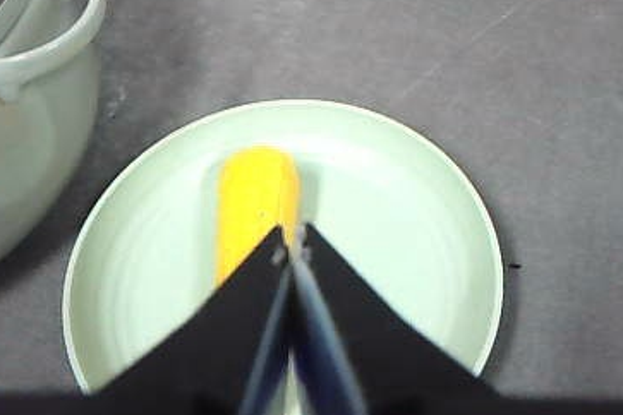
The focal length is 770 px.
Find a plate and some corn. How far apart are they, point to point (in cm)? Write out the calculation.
Plate: at (419, 201), depth ≈ 39.0 cm
Corn: at (254, 208), depth ≈ 36.1 cm
Difference across the image ≈ 8.2 cm
Depth difference = 39.0 - 36.1 = 2.9 cm
Total distance = sqrt(difference across the image^2 + depth difference^2) = sqrt(8.2^2 + 2.9^2) = 8.7 cm
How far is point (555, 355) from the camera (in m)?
0.342
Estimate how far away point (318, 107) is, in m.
0.420
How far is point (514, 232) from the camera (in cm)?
38.5
